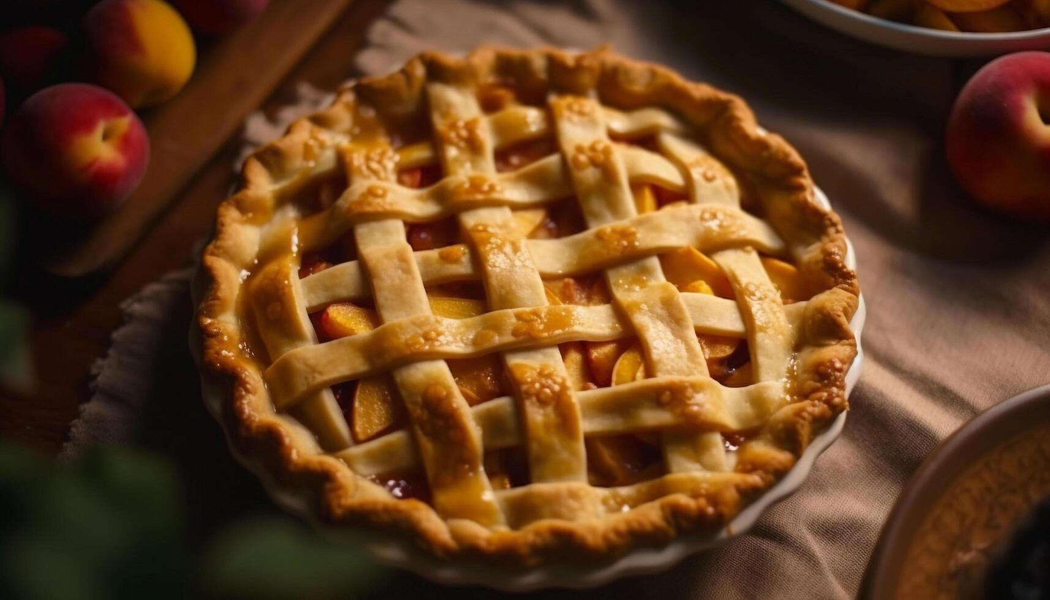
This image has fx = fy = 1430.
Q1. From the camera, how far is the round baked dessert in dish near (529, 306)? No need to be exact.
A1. Depth: 55 cm.

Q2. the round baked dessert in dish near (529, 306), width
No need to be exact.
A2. About 26 cm, judging by the image.

